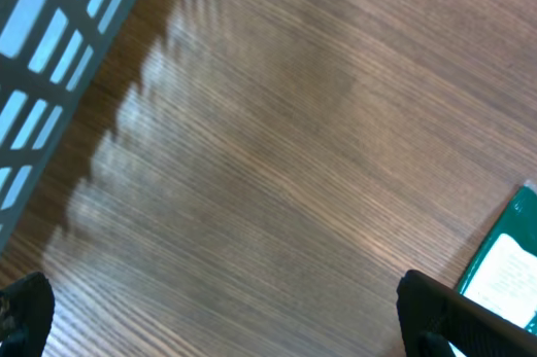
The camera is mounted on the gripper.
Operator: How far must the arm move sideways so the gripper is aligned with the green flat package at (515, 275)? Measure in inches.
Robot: 8.1 inches right
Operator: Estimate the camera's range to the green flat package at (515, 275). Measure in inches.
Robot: 9.3 inches
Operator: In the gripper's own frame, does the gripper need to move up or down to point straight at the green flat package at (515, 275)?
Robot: down
